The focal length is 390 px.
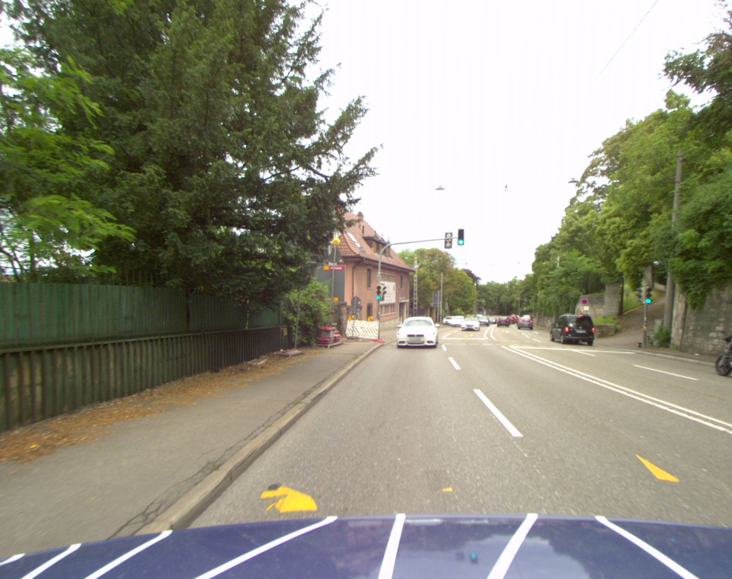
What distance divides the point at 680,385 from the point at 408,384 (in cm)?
611

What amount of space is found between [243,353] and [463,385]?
230 inches

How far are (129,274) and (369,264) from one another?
80.5 feet

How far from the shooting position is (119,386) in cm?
622

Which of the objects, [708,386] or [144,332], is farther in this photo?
[708,386]

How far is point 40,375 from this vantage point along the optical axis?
198 inches

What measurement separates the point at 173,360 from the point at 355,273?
21294mm

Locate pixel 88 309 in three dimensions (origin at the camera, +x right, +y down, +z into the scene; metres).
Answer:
(-3.77, 0.31, 5.76)

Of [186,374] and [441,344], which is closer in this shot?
[186,374]

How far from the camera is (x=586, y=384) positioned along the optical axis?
26.3ft

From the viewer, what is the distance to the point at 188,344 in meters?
8.11

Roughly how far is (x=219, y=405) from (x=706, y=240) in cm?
1653

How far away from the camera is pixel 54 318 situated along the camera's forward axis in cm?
526

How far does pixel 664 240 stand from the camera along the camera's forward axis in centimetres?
1669

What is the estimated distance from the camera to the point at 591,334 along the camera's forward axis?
20.0 metres

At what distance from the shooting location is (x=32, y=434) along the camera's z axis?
4880mm

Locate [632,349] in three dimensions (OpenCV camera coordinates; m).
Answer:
(12.88, 2.86, 17.39)

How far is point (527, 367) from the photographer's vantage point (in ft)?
34.8

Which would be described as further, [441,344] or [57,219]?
[441,344]

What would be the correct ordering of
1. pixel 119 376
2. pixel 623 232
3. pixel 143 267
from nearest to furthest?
pixel 119 376, pixel 143 267, pixel 623 232

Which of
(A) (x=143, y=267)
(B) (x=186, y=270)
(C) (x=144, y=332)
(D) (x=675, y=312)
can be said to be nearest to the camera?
(C) (x=144, y=332)

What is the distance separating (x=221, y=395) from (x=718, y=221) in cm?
1703

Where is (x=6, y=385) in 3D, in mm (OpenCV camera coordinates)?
(-3914, 1076, 4621)
